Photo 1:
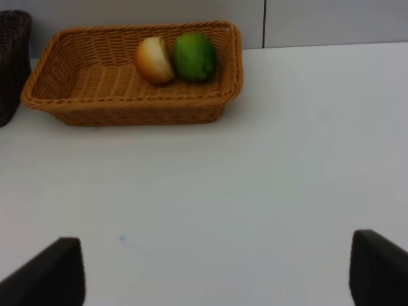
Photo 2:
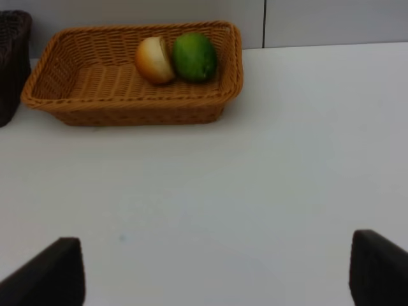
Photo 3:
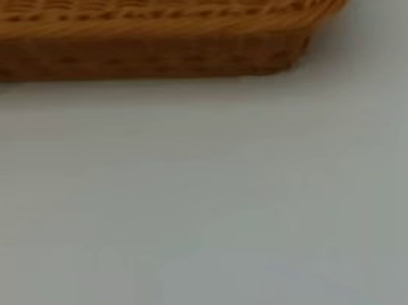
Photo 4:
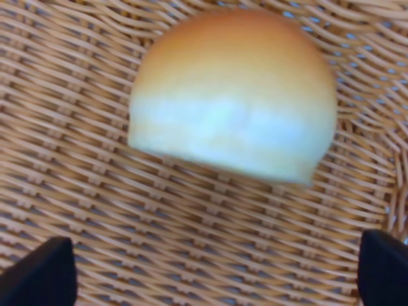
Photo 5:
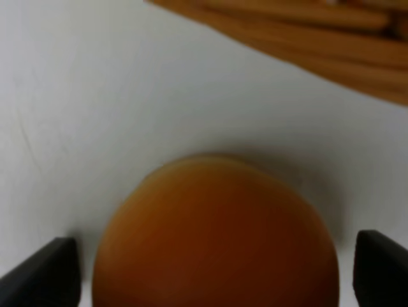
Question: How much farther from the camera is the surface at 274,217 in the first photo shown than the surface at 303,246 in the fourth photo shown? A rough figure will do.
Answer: 229 millimetres.

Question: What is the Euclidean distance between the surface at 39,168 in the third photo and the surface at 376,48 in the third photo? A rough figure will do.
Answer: 196 millimetres.

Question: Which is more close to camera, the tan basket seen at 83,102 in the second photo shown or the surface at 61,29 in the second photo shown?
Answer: The tan basket seen at 83,102 in the second photo shown.

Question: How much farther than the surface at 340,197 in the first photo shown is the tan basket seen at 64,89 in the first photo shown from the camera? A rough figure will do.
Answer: 141 millimetres.

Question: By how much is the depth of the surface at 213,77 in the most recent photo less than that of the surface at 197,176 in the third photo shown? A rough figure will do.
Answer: 355 millimetres.

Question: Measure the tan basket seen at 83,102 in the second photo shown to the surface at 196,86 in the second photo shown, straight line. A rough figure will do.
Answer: 165 millimetres.

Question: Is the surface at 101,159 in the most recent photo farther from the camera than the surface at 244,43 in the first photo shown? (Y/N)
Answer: N.

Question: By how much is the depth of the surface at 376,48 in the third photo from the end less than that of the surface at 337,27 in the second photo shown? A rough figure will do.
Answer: 81 millimetres.

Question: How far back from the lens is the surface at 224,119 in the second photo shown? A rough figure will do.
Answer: 515 millimetres.

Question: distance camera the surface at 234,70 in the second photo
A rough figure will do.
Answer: 492 millimetres.

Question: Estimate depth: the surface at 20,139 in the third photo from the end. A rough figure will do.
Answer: 501 millimetres.

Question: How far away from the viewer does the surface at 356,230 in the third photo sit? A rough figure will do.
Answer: 431 millimetres.

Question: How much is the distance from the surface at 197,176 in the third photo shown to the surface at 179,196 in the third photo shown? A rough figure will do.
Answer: 16 millimetres.

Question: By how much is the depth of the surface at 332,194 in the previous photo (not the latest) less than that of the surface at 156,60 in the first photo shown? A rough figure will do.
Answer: 344 millimetres.

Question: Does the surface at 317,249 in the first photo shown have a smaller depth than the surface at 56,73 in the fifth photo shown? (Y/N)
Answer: N.

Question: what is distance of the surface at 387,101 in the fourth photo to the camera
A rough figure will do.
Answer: 163 millimetres.

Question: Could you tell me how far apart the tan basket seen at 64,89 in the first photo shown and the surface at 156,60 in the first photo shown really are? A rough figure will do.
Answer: 143 millimetres.

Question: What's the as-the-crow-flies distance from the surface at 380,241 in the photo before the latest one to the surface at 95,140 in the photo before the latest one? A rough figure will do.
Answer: 111 millimetres.

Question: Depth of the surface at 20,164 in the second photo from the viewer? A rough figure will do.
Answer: 487 millimetres.

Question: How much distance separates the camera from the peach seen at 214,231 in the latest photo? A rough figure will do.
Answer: 86 millimetres.

